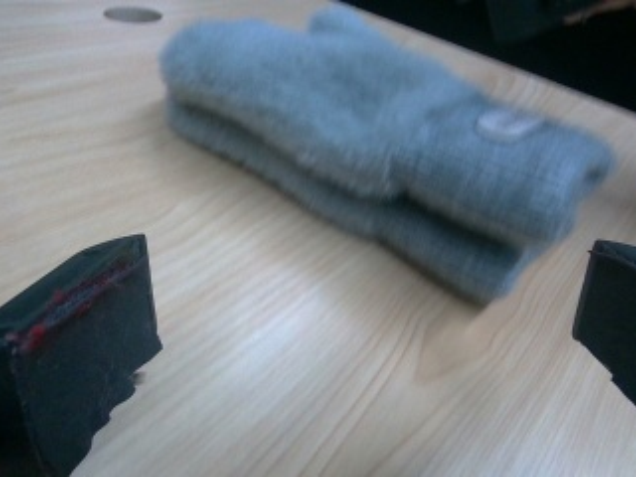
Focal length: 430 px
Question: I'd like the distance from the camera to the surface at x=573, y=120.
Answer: About 350 millimetres.

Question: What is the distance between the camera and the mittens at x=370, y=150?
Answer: About 179 millimetres.

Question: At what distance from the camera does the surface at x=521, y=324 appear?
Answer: About 174 millimetres.

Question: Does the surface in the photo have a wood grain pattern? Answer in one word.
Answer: Yes

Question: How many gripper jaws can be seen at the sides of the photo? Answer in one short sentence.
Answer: There are two gripper jaws.

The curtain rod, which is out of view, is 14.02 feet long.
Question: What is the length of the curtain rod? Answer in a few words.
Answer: 14.02 feet

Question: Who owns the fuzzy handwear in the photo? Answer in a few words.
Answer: Can't tell from the photo.

